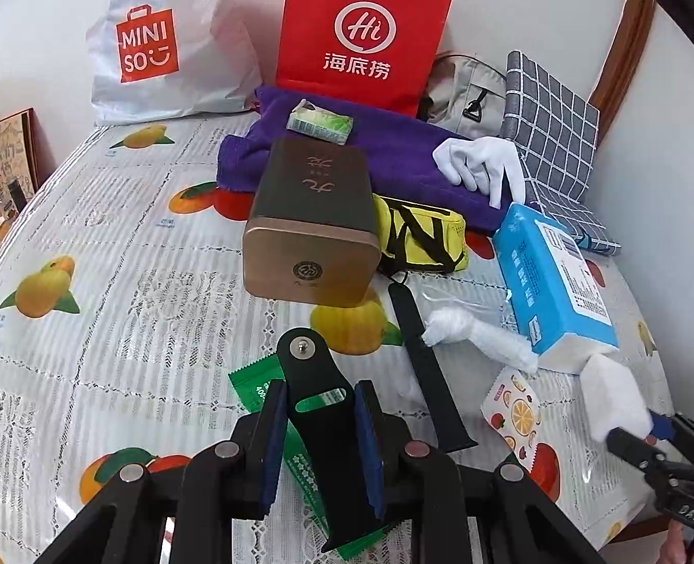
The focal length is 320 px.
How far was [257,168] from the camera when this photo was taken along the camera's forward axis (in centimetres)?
25.9

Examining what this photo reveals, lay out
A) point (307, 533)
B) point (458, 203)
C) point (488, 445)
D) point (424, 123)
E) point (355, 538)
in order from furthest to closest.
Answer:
point (424, 123) > point (458, 203) > point (488, 445) > point (307, 533) > point (355, 538)

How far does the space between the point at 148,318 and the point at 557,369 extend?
327 mm

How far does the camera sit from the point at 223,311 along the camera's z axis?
19.7 cm

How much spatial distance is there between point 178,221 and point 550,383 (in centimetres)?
34.9

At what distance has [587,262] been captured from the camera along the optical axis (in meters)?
0.386

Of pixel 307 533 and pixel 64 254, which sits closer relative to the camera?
pixel 307 533

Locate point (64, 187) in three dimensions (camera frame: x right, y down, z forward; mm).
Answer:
(-307, -116, 235)

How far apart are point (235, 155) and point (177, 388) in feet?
0.644

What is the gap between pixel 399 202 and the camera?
288mm

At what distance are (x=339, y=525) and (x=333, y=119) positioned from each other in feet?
1.282

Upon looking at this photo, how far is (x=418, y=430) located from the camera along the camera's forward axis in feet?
0.580

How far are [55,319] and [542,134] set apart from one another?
0.649 meters

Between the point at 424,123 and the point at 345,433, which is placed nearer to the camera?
the point at 345,433

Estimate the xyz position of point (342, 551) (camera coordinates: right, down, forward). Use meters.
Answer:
(0.001, 0.139, 0.121)

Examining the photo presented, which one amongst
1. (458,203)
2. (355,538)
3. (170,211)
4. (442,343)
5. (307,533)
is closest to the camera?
(355,538)

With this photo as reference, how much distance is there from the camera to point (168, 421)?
143 millimetres

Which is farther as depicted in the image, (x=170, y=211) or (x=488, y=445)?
(x=170, y=211)

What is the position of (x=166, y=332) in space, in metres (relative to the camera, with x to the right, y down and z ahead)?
(-0.113, 0.030, 0.176)

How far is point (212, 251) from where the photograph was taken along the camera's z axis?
0.227 m

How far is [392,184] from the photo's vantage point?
0.284 metres

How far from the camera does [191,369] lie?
16.5cm
